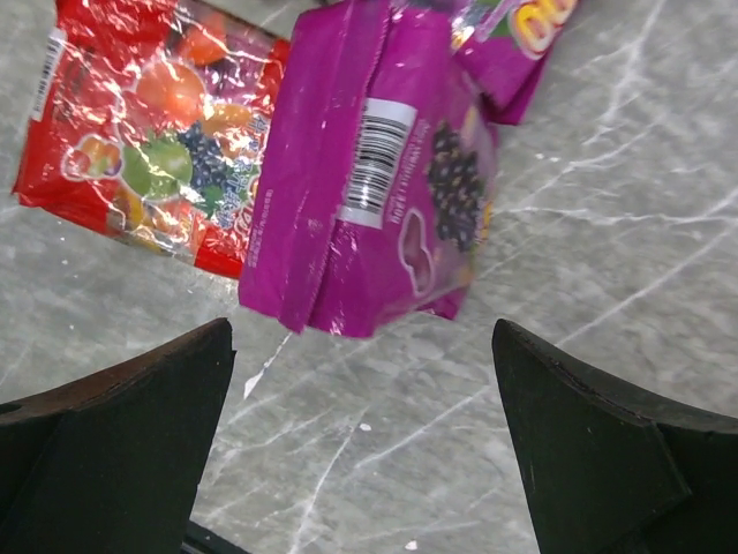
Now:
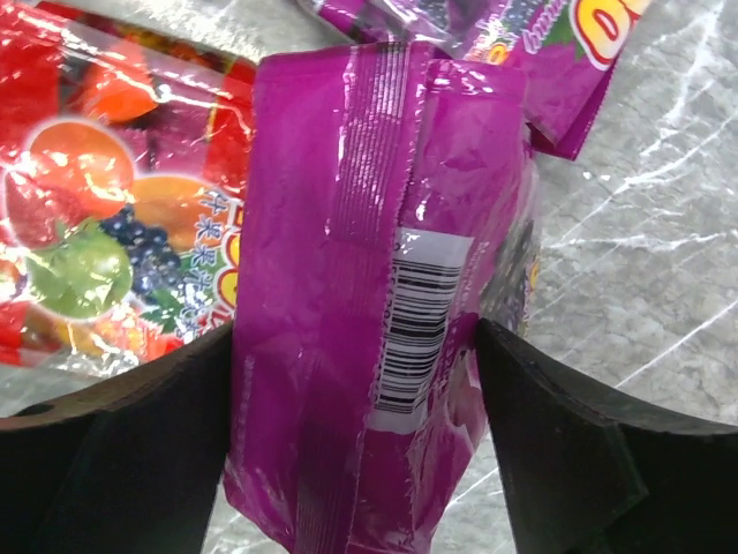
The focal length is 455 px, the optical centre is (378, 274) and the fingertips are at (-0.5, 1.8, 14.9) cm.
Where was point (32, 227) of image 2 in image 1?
[131, 130]
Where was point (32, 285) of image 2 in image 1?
[124, 169]
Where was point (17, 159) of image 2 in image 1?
[130, 83]
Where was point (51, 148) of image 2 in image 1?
[154, 77]
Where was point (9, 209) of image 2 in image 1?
[118, 116]
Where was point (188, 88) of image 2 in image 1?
[250, 46]
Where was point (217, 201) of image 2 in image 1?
[258, 124]
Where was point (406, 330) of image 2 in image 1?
[369, 157]
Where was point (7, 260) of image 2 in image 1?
[113, 145]
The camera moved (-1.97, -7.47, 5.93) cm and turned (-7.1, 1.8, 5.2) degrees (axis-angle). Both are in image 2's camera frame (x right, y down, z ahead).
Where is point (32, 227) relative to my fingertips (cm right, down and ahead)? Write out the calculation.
In image 1: (131, 130)
Lens distortion: small
With the camera's turn undone = (131, 130) rotated by (7.1, -1.8, -5.2) degrees = (85, 88)
Shift in y = 88 - 227 = -139 px
Pixels from centre = 88 - 274 = -186 px
Depth = (focal length * move down - pixels from centre * move ahead) / shift = (455 * (-7.47) - (-186) * 5.93) / (-139) = (-3398.85 - (-1102.98)) / (-139) = -2295.87 / (-139) = 16.5 cm
Right of the camera: about -12.7 cm
Down from the camera: about -1.7 cm
Offset = (right, down, depth) - fingertips = (-12.7, -1.7, 16.5) - (-0.5, 1.8, 14.9) = (-12.2, -3.5, 1.6) cm
Would closing now pinch that exact spot? no
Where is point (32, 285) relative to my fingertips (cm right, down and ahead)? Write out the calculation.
In image 1: (124, 169)
Lens distortion: small
With the camera's turn undone = (124, 169) rotated by (7.1, -1.8, -5.2) degrees = (84, 131)
Shift in y = 131 - 285 = -154 px
Pixels from centre = 131 - 274 = -143 px
Depth = (focal length * move down - pixels from centre * move ahead) / shift = (455 * (-7.47) - (-143) * 5.93) / (-154) = (-3398.85 - (-847.99)) / (-154) = -2550.86 / (-154) = 16.6 cm
Right of the camera: about -12.8 cm
Down from the camera: about 0.4 cm
Offset = (right, down, depth) - fingertips = (-12.8, 0.4, 16.6) - (-0.5, 1.8, 14.9) = (-12.3, -1.4, 1.7) cm
Would closing now pinch that exact spot? no
